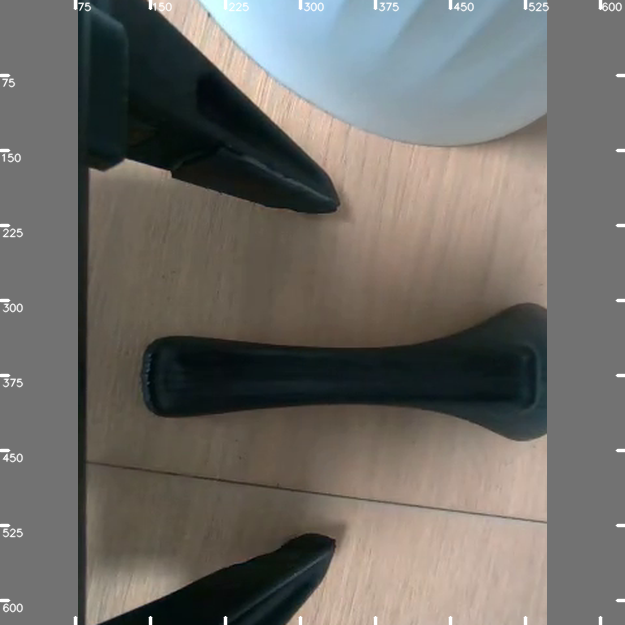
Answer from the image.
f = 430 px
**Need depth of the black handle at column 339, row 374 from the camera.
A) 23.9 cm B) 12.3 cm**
B)

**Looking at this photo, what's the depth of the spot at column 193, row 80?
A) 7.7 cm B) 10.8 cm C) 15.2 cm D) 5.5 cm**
A)

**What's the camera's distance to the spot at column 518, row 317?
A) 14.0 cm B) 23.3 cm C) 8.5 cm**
A)

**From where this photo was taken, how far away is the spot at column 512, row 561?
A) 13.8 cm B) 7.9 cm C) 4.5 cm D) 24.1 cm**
A)

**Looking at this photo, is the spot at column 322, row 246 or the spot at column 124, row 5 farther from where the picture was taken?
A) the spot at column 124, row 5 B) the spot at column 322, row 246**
B)

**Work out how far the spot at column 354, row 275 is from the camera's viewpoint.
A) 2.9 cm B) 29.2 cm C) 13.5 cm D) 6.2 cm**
C)

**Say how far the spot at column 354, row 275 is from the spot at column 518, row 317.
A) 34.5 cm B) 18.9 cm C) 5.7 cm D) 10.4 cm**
C)

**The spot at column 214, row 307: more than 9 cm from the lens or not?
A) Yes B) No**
A)

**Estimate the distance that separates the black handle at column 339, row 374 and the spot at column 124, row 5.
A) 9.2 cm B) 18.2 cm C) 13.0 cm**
A)

